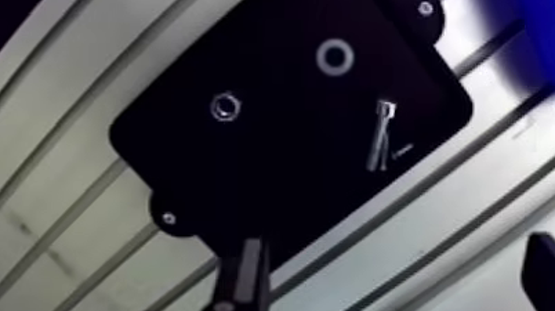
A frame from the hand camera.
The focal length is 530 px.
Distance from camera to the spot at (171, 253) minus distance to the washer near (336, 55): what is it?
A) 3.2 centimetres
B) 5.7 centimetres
B
